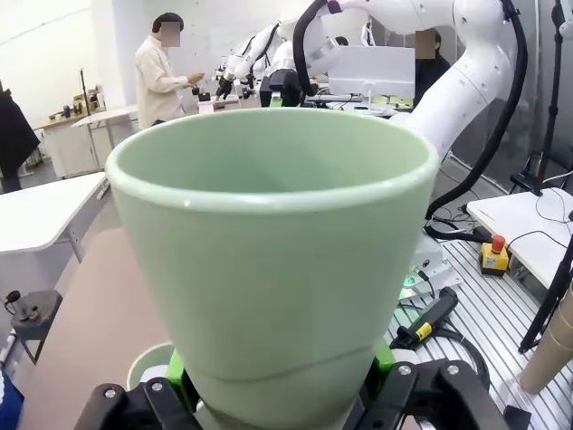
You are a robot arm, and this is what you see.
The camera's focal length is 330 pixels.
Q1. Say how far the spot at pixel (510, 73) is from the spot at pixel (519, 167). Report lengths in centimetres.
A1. About 276.9 cm.

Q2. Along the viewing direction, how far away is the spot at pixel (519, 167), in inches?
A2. About 101.7 in.

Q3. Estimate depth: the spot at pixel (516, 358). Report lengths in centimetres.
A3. About 53.4 cm.

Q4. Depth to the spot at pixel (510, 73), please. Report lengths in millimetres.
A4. About 493 mm.

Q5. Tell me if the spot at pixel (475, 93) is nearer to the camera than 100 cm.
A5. Yes.

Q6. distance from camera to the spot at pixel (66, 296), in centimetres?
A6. About 58.5 cm.

